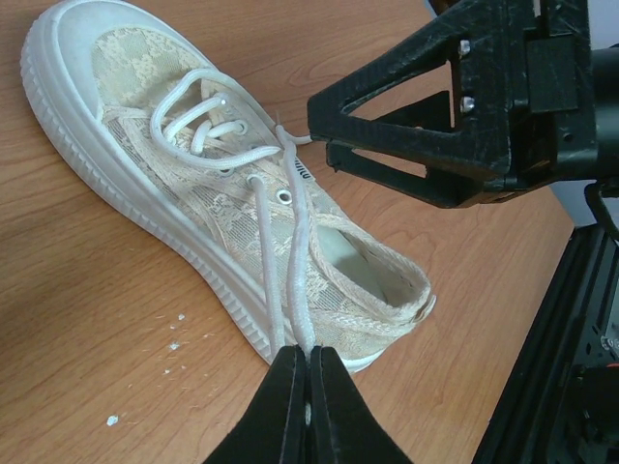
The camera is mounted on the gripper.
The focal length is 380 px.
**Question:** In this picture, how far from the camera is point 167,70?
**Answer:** Somewhere near 8.0 in.

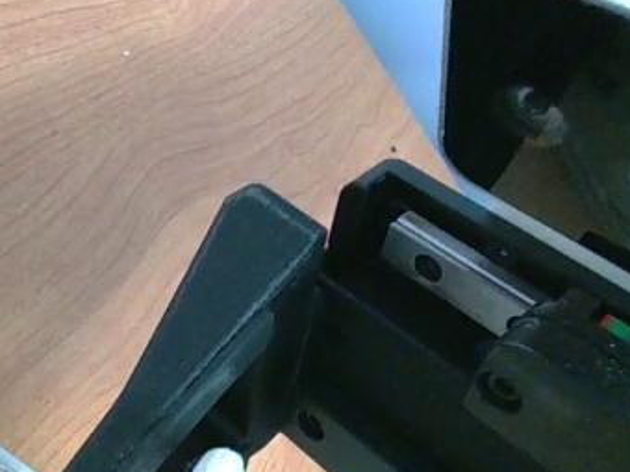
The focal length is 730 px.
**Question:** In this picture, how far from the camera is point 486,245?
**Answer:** Somewhere near 5.3 in.

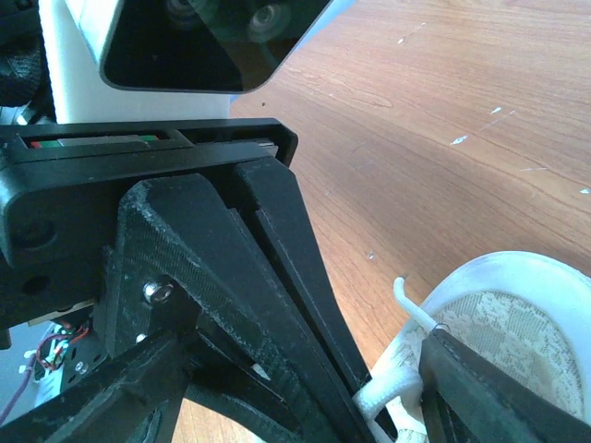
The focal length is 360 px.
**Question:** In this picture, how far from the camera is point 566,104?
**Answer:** Somewhere near 10.2 in.

